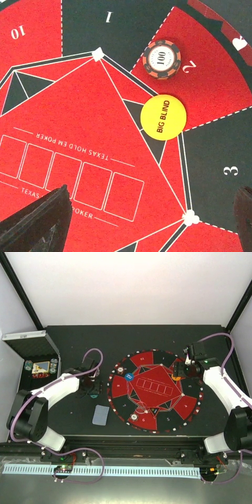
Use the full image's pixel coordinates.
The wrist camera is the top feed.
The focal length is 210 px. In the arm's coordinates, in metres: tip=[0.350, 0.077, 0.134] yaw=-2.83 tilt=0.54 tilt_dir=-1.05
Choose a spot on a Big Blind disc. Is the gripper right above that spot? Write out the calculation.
Big Blind disc: at (161, 116)
Where the gripper would land: (165, 166)
Error right in the picture ≈ -0.003 m
Error up in the picture ≈ 0.052 m
Picture right, in the arm's axes = (cos(yaw), sin(yaw)) = (cos(-2.83), sin(-2.83)) = (-0.952, -0.307)
Picture up, in the arm's axes = (-sin(yaw), cos(yaw)) = (0.307, -0.952)
Move = error right × picture right + error up × picture up = -0.003 × (-0.952, -0.307) + 0.052 × (0.307, -0.952) = (0.019, -0.049) m
New position = tip + move = (0.350, 0.077) + (0.019, -0.049) = (0.369, 0.028) m
Length of the move = √(0.019² + (-0.049)²) = 0.053 m
Lined up (within 0.02 m)? 0.053 ≥ 0.02, so no
